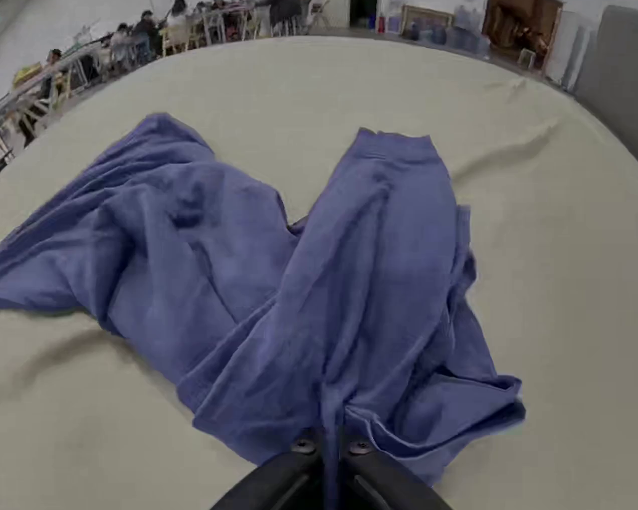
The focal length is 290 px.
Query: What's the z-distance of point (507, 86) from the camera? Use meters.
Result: 0.568
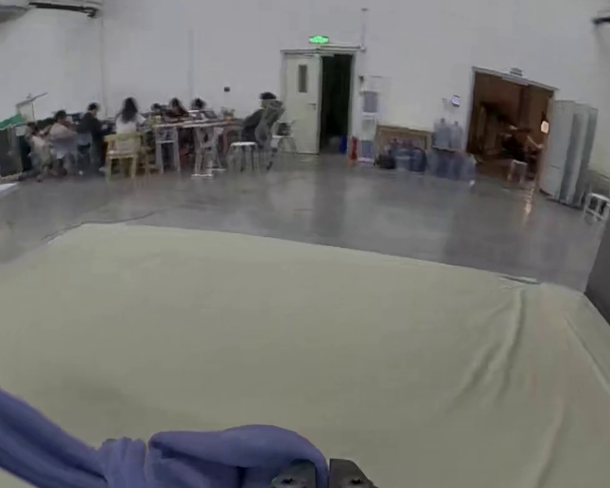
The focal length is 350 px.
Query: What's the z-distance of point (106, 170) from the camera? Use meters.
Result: 5.118
